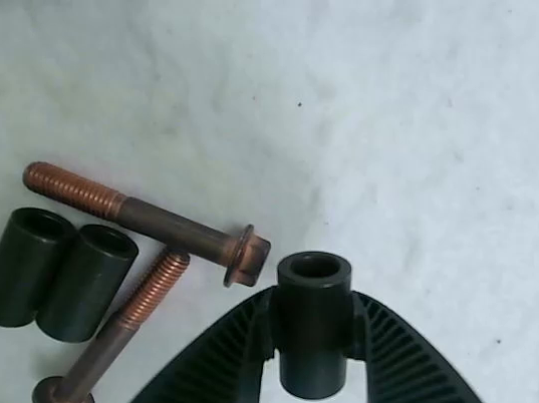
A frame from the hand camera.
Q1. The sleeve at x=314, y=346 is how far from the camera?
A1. roughly 4.6 in

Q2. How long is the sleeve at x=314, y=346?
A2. roughly 1.6 in

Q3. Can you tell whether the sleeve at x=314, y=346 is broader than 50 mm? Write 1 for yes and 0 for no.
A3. 0

